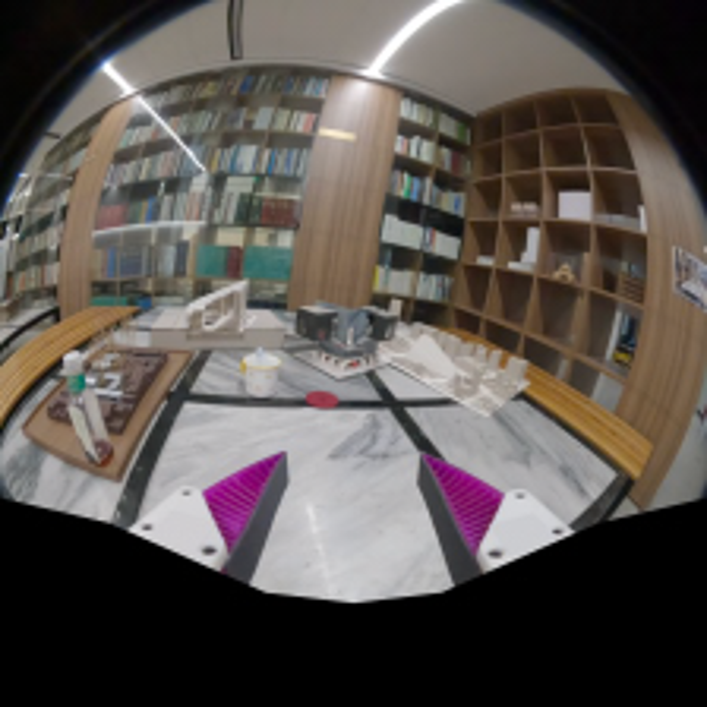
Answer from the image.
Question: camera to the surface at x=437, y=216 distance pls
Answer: The camera is 320.3 centimetres from the surface at x=437, y=216.

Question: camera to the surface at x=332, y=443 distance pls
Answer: The camera is 55.8 centimetres from the surface at x=332, y=443.

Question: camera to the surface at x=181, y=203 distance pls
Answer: The camera is 182.1 centimetres from the surface at x=181, y=203.

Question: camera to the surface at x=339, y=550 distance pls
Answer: The camera is 31.2 centimetres from the surface at x=339, y=550.

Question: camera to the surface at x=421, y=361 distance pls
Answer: The camera is 110.7 centimetres from the surface at x=421, y=361.

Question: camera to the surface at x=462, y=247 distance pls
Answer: The camera is 274.2 centimetres from the surface at x=462, y=247.

